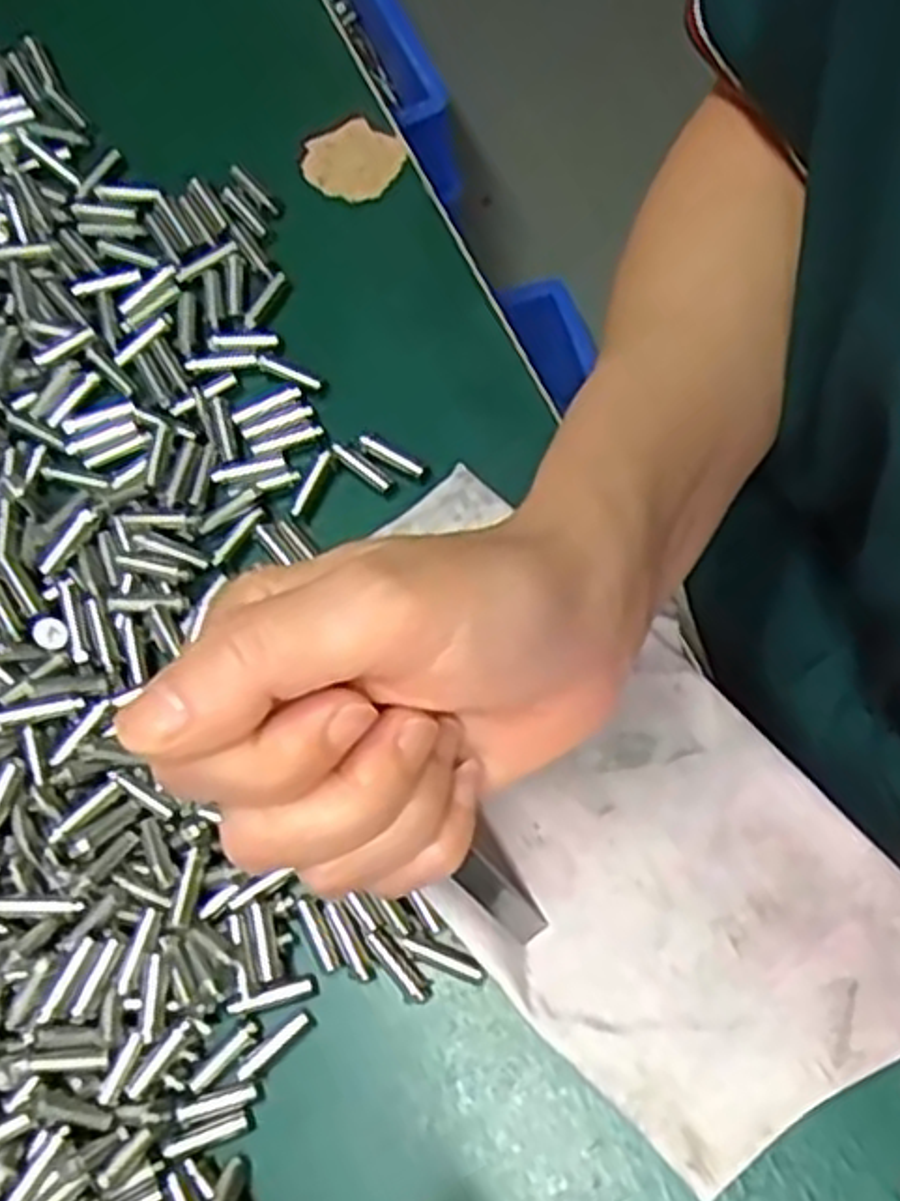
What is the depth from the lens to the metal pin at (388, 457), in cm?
31.0
